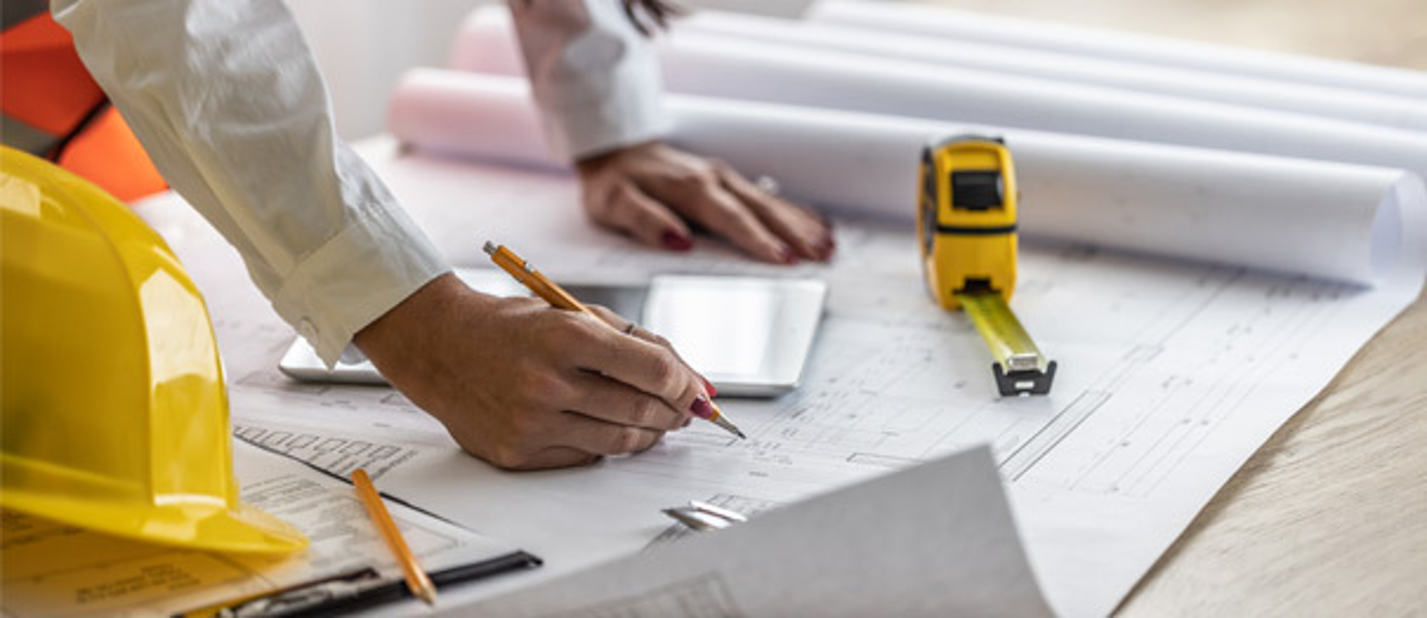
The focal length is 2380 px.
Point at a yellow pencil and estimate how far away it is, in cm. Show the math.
Position in the image: (576, 305)
Endpoints: (487, 244), (744, 437)
Span in pixels = sqrt((744 - 487)^2 + (437 - 244)^2) = 321 px
True span: about 12.1 cm
Depth = focal length * true span / span in pixels = 2380 * 12.1 / 321 = 89.7 cm
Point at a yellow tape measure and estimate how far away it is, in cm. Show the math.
Position in the image: (977, 251)
Endpoints: (949, 140), (1017, 392)
Span in pixels = sqrt((1017 - 949)^2 + (392 - 140)^2) = 261 px
True span: about 11.2 cm
Depth = focal length * true span / span in pixels = 2380 * 11.2 / 261 = 102.1 cm
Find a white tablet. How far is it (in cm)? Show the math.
Position in the image: (680, 312)
Endpoints: (288, 350), (817, 321)
Span in pixels = sqrt((817 - 288)^2 + (350 - 321)^2) = 530 px
True span: about 22.1 cm
Depth = focal length * true span / span in pixels = 2380 * 22.1 / 530 = 99.2 cm
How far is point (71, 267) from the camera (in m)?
0.811
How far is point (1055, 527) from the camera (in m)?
0.822
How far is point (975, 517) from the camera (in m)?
0.740
